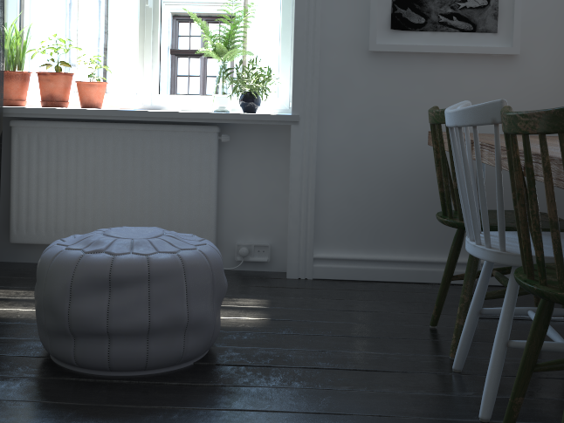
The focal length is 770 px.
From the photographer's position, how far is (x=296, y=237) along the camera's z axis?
3628 millimetres

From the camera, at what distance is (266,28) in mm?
4004

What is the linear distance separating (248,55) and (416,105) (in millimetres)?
994

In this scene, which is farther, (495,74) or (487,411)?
(495,74)

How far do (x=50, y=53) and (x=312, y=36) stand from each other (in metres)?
1.34

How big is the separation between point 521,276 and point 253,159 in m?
2.13

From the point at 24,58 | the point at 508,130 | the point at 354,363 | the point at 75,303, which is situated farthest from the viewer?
the point at 24,58

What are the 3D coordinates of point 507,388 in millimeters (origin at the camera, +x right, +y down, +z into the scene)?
(661, 515, 2318)

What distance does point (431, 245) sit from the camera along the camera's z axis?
11.9 feet

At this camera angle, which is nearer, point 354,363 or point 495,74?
point 354,363

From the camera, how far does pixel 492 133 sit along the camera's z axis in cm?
355

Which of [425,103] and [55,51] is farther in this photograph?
[55,51]

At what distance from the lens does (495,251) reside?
6.77ft

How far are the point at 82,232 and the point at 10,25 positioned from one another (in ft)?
3.55

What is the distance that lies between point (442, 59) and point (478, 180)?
5.25 ft

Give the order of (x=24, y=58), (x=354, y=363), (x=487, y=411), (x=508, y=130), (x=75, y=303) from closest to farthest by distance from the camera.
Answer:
(x=508, y=130) → (x=487, y=411) → (x=75, y=303) → (x=354, y=363) → (x=24, y=58)

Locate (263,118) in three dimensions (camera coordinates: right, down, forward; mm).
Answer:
(-87, -435, 3548)

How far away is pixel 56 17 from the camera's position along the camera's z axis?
159 inches

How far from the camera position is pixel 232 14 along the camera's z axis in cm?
400

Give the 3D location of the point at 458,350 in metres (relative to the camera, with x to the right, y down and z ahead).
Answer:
(0.54, 0.42, 2.42)

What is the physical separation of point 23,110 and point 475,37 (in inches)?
84.3

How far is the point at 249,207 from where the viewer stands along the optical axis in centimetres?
376

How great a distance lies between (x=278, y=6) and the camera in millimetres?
3984
